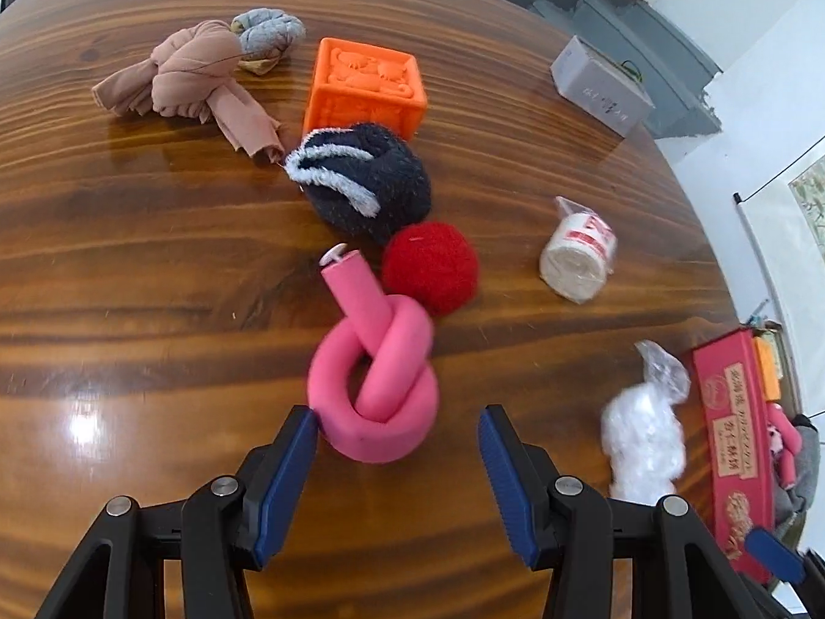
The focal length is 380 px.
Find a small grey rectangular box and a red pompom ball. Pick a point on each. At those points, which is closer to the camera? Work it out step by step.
Small grey rectangular box: at (586, 77), depth ≈ 30.3 cm
Red pompom ball: at (430, 263), depth ≈ 14.3 cm
Depths: 14.3 < 30.3
Answer: red pompom ball
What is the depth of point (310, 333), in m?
0.152
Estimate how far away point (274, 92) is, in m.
0.199
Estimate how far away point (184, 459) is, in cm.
11.7
